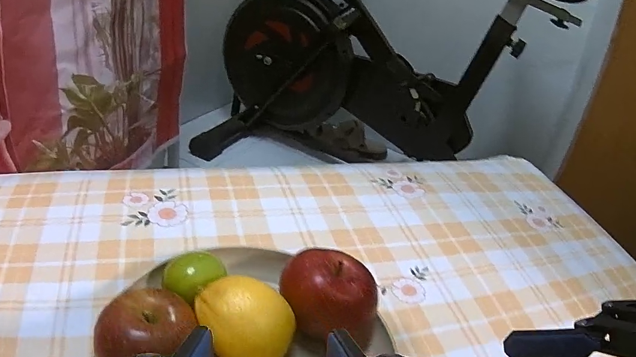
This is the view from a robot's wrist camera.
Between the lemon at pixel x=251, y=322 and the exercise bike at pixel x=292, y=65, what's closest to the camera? the lemon
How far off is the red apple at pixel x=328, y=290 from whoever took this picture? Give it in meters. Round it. about 0.28 m
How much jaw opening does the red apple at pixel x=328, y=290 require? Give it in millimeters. about 65 mm
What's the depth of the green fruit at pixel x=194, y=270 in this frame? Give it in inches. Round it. about 12 in
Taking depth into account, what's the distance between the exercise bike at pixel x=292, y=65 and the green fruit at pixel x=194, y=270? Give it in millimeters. about 1159 mm
